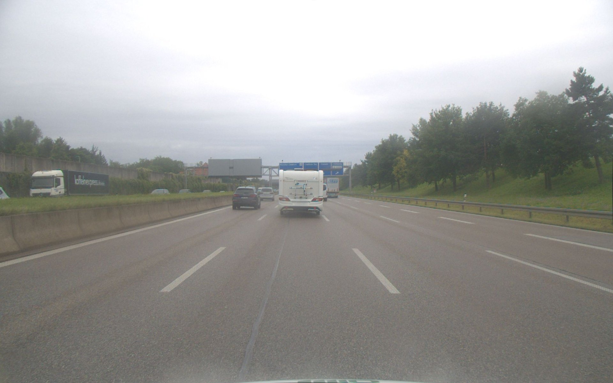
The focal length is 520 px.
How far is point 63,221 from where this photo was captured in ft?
46.7

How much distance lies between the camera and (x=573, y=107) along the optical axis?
45.3m

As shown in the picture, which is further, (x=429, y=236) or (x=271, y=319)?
(x=429, y=236)

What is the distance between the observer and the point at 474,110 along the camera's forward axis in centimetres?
7538

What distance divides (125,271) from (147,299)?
2722 mm

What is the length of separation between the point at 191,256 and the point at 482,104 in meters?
70.1

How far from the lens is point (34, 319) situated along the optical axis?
19.9 feet

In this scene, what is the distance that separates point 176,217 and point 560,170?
119 feet

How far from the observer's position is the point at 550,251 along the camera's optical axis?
13694mm

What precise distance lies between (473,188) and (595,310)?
71.3 meters

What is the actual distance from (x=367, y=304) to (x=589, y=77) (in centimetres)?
4630

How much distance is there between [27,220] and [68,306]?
22.1 ft

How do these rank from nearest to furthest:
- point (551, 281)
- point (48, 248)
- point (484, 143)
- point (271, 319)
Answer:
1. point (271, 319)
2. point (551, 281)
3. point (48, 248)
4. point (484, 143)

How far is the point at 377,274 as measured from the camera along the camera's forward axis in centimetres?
944

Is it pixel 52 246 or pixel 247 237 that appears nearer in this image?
pixel 52 246

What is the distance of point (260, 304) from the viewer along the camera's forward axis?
6945 mm

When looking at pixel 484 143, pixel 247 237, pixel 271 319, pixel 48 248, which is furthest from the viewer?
pixel 484 143

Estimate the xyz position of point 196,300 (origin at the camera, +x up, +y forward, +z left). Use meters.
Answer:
(-1.48, 7.12, 1.59)

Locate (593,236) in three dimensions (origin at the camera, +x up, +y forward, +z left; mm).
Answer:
(-1628, 18264, -9984)

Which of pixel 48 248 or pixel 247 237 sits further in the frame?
pixel 247 237

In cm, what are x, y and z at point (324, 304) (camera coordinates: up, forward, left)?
(-151, 705, -18)

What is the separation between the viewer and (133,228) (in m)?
19.4

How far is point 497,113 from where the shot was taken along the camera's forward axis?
7532 cm
